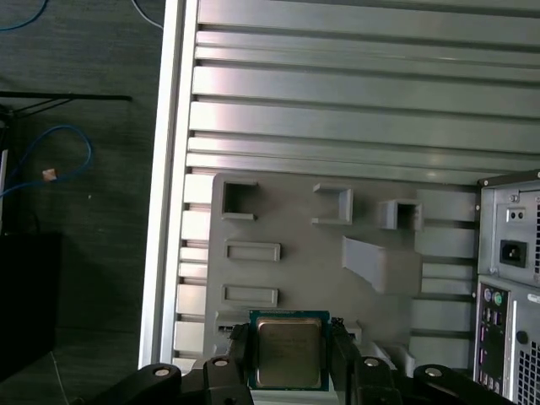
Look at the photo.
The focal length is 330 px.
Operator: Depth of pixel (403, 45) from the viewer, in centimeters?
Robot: ~37 centimeters
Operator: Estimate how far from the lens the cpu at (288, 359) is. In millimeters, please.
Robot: ~149 millimeters
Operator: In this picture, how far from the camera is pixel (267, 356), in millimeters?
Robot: ~149 millimeters
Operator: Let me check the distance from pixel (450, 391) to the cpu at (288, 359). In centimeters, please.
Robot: ~7 centimeters
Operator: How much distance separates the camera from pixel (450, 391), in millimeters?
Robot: ~97 millimeters
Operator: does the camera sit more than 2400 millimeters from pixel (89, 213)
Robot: No
